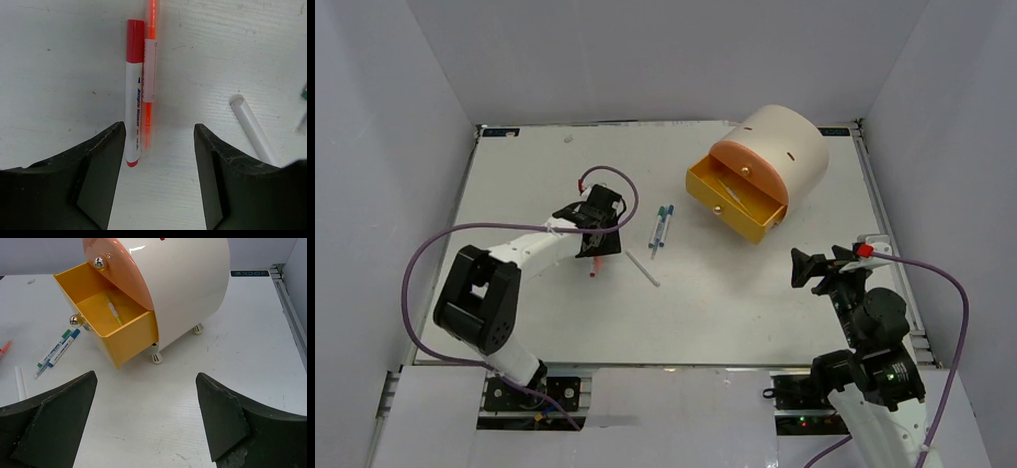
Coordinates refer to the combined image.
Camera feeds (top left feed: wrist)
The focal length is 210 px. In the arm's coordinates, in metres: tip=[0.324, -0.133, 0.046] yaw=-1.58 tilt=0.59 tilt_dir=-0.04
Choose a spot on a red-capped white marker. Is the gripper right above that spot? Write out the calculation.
Red-capped white marker: at (134, 92)
Spot straight below the gripper: (159, 113)
Offset right in the picture ≈ -0.019 m
Offset up in the picture ≈ 0.021 m
Picture right, in the arm's axes = (cos(yaw), sin(yaw)) = (cos(-1.58), sin(-1.58)) = (-0.009, -1.000)
Picture up, in the arm's axes = (-sin(yaw), cos(yaw)) = (1.000, -0.009)
Move = offset right · picture right + offset up · picture up = -0.019 · (-0.009, -1.000) + 0.021 · (1.000, -0.009) = (0.021, 0.019) m
Goal = tip + move = (0.324, -0.133) + (0.021, 0.019) = (0.345, -0.114) m
Distance to move = √(0.021² + 0.019²) = 0.028 m
Lined up (within 0.02 m)? 0.028 ≥ 0.02, so no
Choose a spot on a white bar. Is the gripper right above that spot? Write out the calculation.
White bar: at (253, 129)
Spot straight below the gripper: (159, 113)
Offset right in the picture ≈ 0.081 m
Offset up in the picture ≈ -0.013 m
Picture right, in the arm's axes = (cos(yaw), sin(yaw)) = (cos(-1.58), sin(-1.58)) = (-0.009, -1.000)
Picture up, in the arm's axes = (-sin(yaw), cos(yaw)) = (1.000, -0.009)
Move = offset right · picture right + offset up · picture up = 0.081 · (-0.009, -1.000) + (-0.013) · (1.000, -0.009) = (-0.014, -0.081) m
Goal = tip + move = (0.324, -0.133) + (-0.014, -0.081) = (0.310, -0.214) m
Distance to move = √((-0.014)² + (-0.081)²) = 0.082 m
Lined up (within 0.02 m)? 0.082 ≥ 0.02, so no
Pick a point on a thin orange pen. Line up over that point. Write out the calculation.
Thin orange pen: at (151, 54)
Spot straight below the gripper: (159, 113)
Offset right in the picture ≈ -0.004 m
Offset up in the picture ≈ 0.050 m
Picture right, in the arm's axes = (cos(yaw), sin(yaw)) = (cos(-1.58), sin(-1.58)) = (-0.009, -1.000)
Picture up, in the arm's axes = (-sin(yaw), cos(yaw)) = (1.000, -0.009)
Move = offset right · picture right + offset up · picture up = -0.004 · (-0.009, -1.000) + 0.050 · (1.000, -0.009) = (0.050, 0.004) m
Goal = tip + move = (0.324, -0.133) + (0.050, 0.004) = (0.374, -0.129) m
Distance to move = √(0.050² + 0.004²) = 0.050 m
Lined up before moving (within 0.02 m)? 0.050 ≥ 0.02, so no
